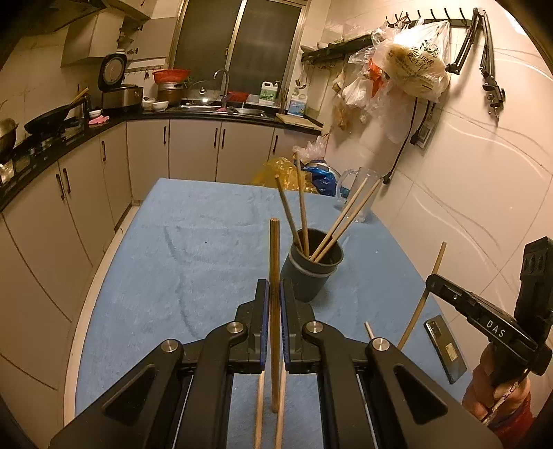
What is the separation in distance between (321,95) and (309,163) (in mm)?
733

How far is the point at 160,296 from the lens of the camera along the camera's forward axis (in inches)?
11.18

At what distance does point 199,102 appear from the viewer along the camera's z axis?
1552 mm

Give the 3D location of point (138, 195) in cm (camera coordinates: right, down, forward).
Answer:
(-111.4, -28.9, 146.5)

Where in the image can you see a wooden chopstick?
(275, 249)

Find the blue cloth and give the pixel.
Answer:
(194, 263)

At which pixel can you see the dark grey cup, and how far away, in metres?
(311,276), 0.299 metres

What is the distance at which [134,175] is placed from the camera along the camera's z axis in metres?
1.35

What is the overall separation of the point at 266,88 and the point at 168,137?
0.98 meters

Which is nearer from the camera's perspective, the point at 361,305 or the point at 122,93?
the point at 361,305

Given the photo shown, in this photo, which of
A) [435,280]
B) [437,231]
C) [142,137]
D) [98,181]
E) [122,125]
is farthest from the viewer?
[142,137]

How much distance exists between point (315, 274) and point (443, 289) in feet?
0.58

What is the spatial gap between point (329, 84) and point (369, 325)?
1.52m

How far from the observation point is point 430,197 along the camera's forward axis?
56.4cm

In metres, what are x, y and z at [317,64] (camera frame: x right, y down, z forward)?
(0.358, -1.405, 1.368)

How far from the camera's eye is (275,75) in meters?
1.59

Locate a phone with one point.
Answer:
(444,349)

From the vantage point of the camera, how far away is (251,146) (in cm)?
140.6

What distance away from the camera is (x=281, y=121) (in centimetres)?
135.2

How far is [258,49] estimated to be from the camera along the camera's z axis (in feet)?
4.61
